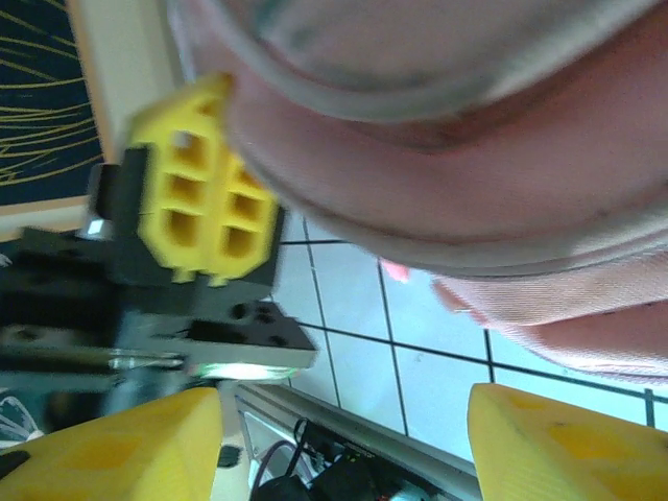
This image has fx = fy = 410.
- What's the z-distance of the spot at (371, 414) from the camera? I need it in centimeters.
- ~44.3 centimeters
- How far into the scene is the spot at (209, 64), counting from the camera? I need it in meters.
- ~0.123 meters
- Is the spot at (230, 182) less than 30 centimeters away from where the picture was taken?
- yes
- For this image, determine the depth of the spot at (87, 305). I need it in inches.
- ~5.0 inches
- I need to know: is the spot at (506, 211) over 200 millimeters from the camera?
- no
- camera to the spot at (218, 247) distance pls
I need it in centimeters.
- ~12.6 centimeters
